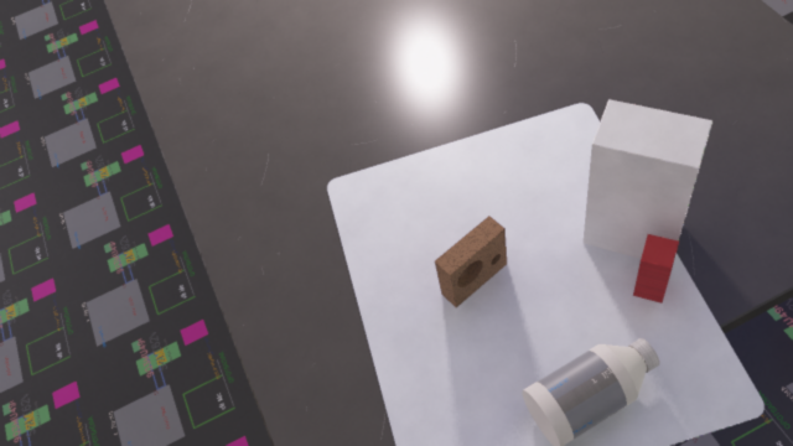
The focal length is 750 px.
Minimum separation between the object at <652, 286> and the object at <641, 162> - 1.3 centimeters
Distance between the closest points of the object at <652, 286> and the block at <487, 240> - 13.5 centimeters
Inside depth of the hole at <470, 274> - 1.2 centimeters
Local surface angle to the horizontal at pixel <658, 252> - 0 deg
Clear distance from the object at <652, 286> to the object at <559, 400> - 6.2 centimeters
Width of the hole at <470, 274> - 3.6 centimeters
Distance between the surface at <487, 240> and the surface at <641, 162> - 17.0 centimeters
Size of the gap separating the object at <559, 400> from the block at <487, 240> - 12.6 centimeters
